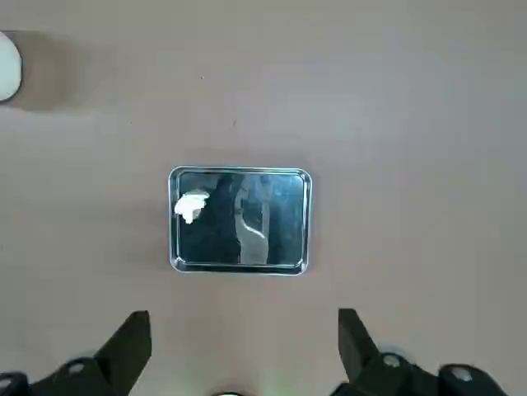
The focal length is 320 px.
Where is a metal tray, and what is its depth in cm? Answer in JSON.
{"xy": [249, 228], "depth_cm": 61.2}
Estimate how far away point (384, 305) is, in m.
0.633
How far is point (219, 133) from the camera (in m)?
0.592
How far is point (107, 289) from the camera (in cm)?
63.8
